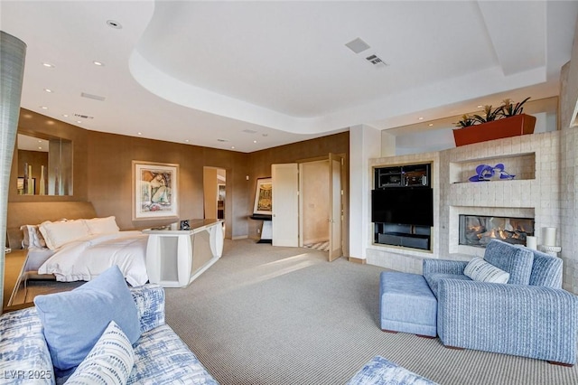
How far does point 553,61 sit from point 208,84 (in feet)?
15.6

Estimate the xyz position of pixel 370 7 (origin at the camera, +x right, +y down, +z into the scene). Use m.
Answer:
(0.81, -1.84, 2.74)

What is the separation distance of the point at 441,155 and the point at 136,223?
692 centimetres

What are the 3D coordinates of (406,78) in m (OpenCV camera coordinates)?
(1.89, -1.83, 4.41)

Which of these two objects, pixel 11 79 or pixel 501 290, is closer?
pixel 11 79

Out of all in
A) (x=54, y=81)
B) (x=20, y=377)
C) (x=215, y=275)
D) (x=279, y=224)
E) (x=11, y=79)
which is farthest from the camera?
(x=279, y=224)

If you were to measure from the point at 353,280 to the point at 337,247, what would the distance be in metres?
1.66

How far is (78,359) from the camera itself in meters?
1.44

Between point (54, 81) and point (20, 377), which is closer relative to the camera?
point (20, 377)

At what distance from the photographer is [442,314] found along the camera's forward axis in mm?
2576

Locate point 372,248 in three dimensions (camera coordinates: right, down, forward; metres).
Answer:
(1.74, 1.18, 5.75)

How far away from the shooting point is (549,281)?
2447 mm

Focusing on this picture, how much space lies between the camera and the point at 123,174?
6.64 meters

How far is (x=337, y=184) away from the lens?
645 centimetres

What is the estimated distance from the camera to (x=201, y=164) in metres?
8.05

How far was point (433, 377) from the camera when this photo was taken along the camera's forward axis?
84.2 inches

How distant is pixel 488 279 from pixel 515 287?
240 mm

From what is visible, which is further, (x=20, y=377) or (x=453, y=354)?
(x=453, y=354)

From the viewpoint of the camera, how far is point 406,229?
566cm

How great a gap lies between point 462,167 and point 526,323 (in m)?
3.14

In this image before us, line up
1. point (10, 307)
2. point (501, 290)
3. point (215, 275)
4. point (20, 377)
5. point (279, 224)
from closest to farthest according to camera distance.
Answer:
point (20, 377) < point (10, 307) < point (501, 290) < point (215, 275) < point (279, 224)

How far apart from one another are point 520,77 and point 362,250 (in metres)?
3.85

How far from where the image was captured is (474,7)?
2.76 m
